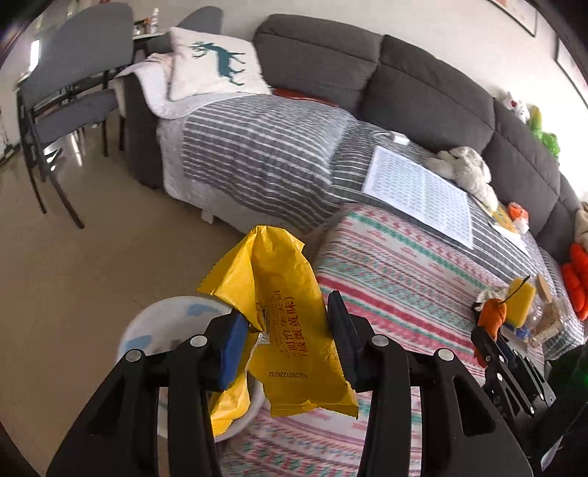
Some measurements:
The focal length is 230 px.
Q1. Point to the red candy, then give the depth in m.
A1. red candy not found

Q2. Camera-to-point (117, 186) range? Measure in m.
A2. 0.785 m

